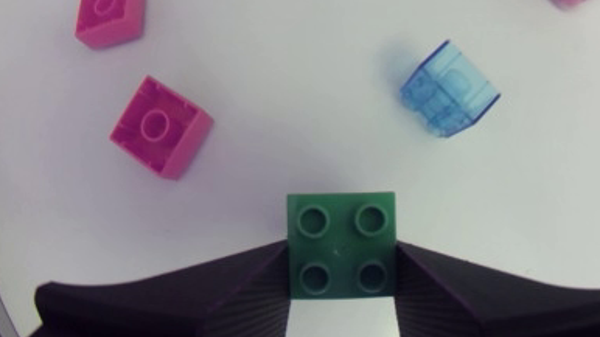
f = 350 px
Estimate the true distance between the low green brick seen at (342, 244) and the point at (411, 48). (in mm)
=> I get 106 mm.
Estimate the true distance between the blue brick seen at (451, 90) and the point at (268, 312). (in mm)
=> I get 101 mm.
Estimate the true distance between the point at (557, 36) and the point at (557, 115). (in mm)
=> I get 52 mm.
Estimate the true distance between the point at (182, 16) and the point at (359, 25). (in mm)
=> I get 90 mm.
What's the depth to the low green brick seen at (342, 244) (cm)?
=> I'd say 9.9 cm.
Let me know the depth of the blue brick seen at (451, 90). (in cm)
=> 12.3 cm from the camera.
